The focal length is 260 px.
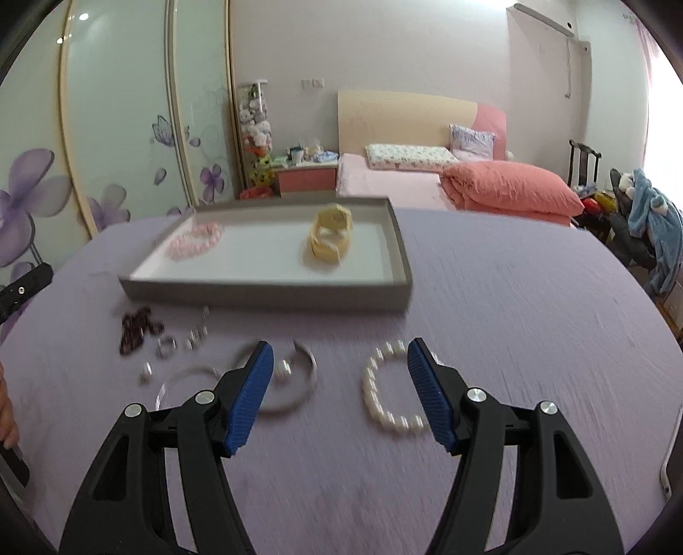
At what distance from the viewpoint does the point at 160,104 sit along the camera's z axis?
0.94 m

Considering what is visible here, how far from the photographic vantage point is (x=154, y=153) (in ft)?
3.31

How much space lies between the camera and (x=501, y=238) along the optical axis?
34.1cm

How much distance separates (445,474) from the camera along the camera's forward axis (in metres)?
0.12

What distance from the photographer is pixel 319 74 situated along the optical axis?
64.55 inches

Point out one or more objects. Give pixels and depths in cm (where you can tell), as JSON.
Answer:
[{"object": "yellow bracelet", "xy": [331, 239]}, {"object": "purple-covered table", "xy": [533, 299], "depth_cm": 23.4}, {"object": "dark red bead strand", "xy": [137, 331]}, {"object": "white pearl bracelet", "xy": [390, 389]}, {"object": "grey tray", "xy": [265, 293], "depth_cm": 21.8}, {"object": "pink bead bracelet", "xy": [194, 241]}]

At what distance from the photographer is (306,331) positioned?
216 mm

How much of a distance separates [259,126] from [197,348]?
6.676 feet

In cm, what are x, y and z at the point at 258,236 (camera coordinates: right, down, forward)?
(-11.5, -5.6, 35.0)

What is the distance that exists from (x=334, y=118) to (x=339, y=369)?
216.4 centimetres

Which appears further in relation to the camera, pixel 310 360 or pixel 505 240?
pixel 505 240

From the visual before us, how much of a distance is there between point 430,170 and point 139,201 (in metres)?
1.75

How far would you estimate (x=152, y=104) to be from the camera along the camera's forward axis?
87.5 centimetres

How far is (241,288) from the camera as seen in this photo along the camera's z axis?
21.7cm

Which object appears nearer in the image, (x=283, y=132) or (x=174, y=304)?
(x=174, y=304)

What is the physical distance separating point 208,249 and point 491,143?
2.29 meters

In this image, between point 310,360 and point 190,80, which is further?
point 190,80

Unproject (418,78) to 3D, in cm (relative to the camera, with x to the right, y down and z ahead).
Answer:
(62.4, -161.0, 161.9)
